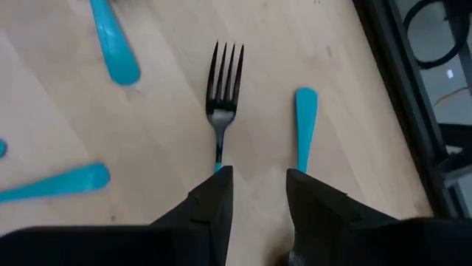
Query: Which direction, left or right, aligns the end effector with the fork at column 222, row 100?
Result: left
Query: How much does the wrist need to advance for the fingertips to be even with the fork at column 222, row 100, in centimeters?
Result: 9.6
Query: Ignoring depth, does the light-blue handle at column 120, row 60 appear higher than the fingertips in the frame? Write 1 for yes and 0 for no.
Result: 1
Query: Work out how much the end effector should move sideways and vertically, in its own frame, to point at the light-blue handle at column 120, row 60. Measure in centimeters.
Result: left 9.6 / up 4.6
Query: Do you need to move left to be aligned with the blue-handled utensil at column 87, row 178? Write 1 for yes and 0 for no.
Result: 1
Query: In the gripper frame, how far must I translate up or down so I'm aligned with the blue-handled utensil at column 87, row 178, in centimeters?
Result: down 3.9
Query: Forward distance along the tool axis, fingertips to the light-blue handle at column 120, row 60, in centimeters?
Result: 8.6
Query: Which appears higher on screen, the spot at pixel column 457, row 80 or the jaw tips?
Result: the spot at pixel column 457, row 80
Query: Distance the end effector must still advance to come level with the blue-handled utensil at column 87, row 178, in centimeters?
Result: 6.2
